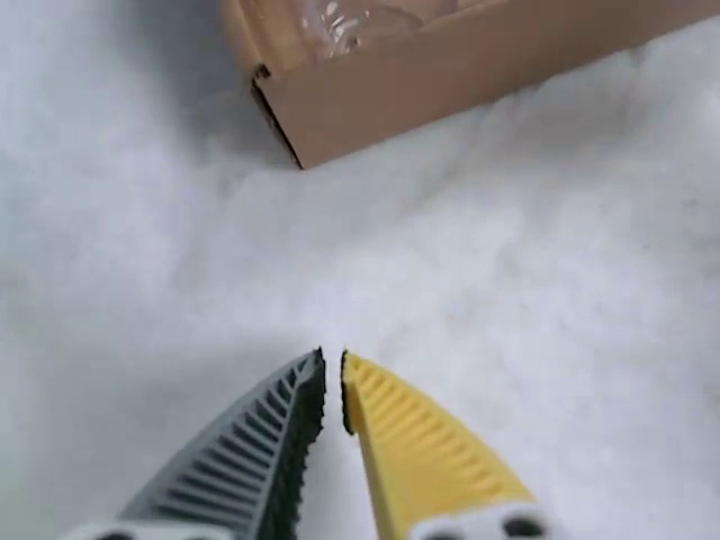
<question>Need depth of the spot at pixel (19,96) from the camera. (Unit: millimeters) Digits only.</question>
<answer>221</answer>
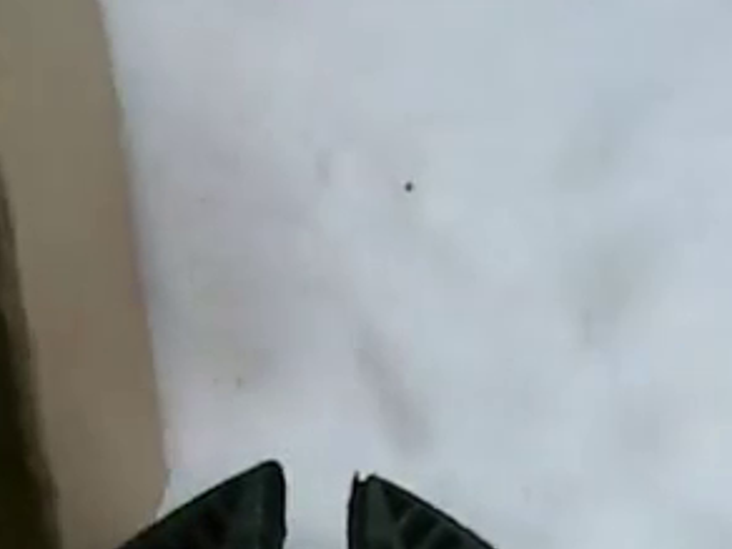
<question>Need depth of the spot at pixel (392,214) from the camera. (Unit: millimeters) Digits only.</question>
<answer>166</answer>
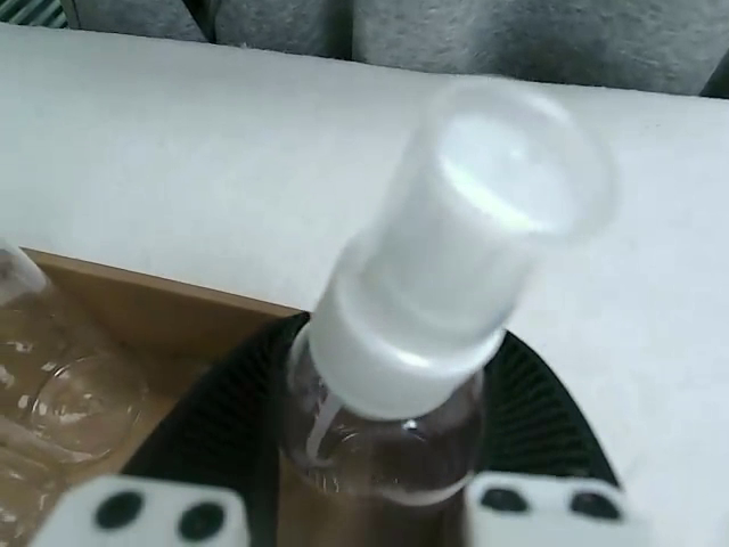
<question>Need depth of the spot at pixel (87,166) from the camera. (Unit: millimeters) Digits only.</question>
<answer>288</answer>
